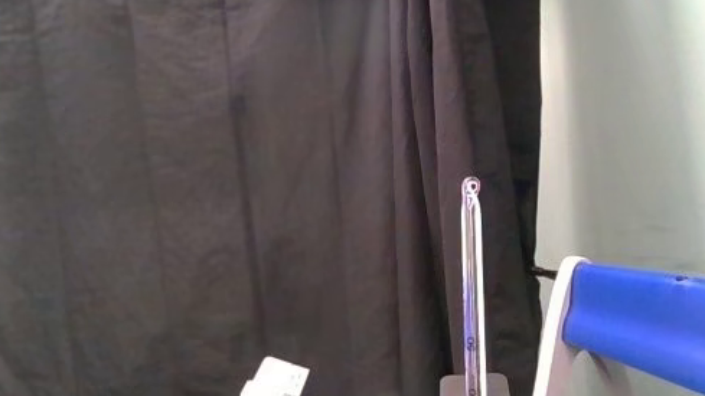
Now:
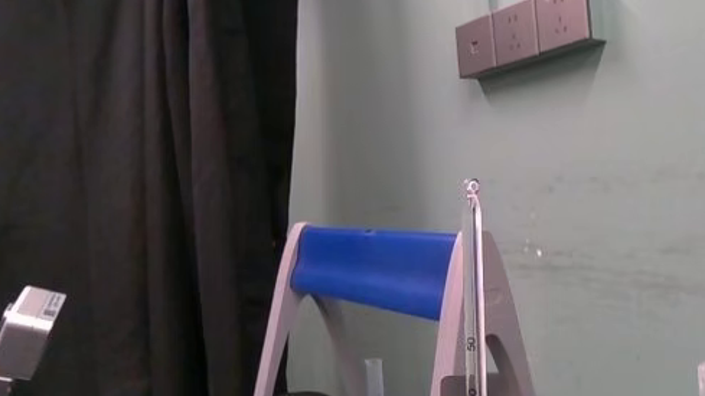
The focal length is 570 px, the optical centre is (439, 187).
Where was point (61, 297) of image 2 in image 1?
[303, 374]
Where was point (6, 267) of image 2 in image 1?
[280, 280]
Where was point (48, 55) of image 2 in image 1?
[309, 83]
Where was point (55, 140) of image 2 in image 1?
[316, 163]
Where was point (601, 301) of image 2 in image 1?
out of view
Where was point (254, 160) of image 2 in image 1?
[502, 177]
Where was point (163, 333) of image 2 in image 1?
[413, 359]
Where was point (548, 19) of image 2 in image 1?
out of view
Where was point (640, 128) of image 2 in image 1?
out of view
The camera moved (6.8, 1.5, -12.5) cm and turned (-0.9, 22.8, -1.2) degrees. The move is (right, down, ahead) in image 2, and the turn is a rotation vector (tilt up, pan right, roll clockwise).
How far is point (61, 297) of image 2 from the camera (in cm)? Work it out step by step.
Match in image 1: (303, 374)
Lens distortion: small
Without the rotation = (303, 374) rotated by (0.9, -22.8, 1.2) degrees = (18, 395)
Shift in y = 395 − 297 = 98 px
Pixels from centre = 395 − 187 = 208 px
Depth = (focal length × move down − pixels from centre × move ahead) / shift = (570 × 1.5 − 208 × (-12.5)) / 98 = (855 − (-2600)) / 98 = 3455 / 98 = 35.3 cm
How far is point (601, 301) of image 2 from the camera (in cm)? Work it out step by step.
Match in image 1: out of view, so can't triangulate
Estimated depth ≈ 78.8 cm
